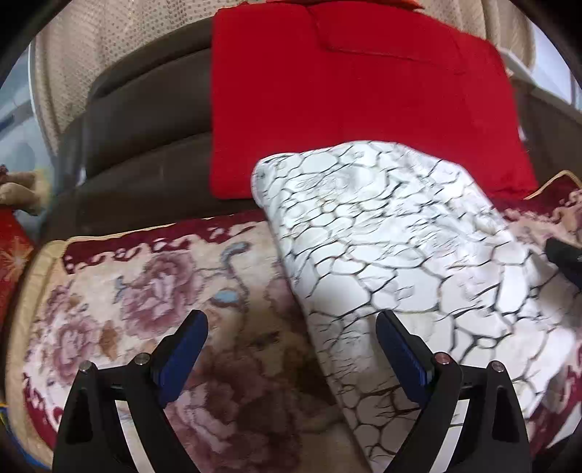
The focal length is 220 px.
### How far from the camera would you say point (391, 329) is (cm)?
9.2 centimetres

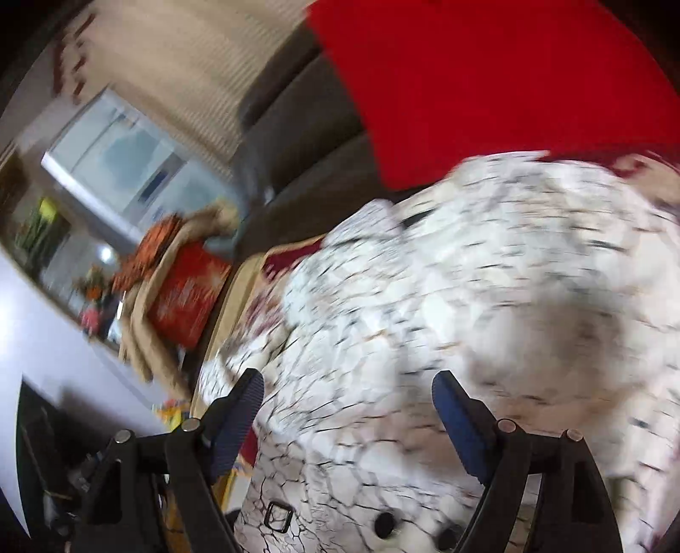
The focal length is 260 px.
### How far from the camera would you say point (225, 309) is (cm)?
68.2 centimetres

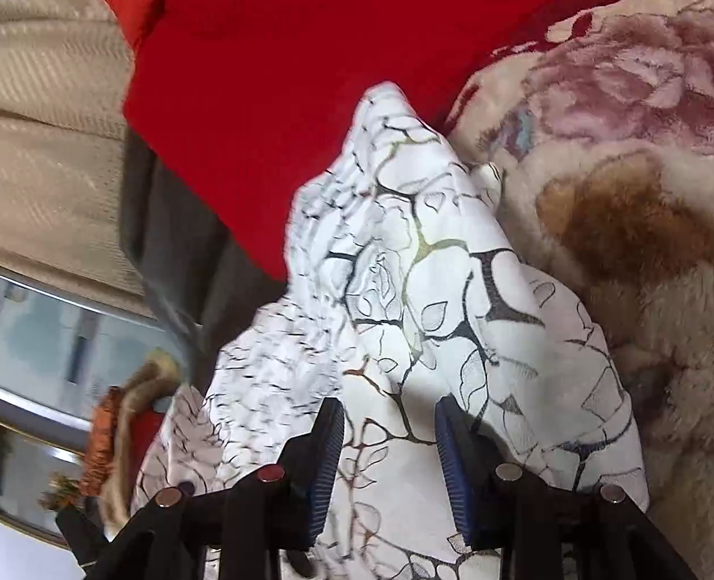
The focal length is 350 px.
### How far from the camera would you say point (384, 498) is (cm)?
11.8 centimetres

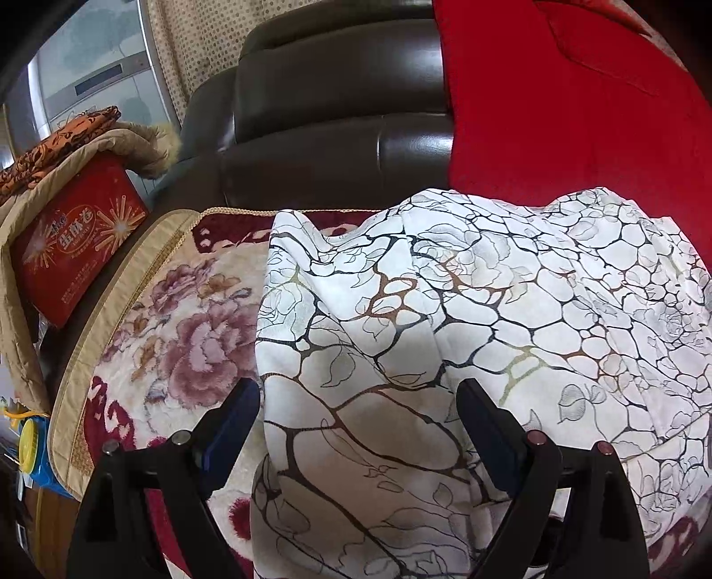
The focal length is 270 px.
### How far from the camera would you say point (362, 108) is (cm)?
38.2 centimetres

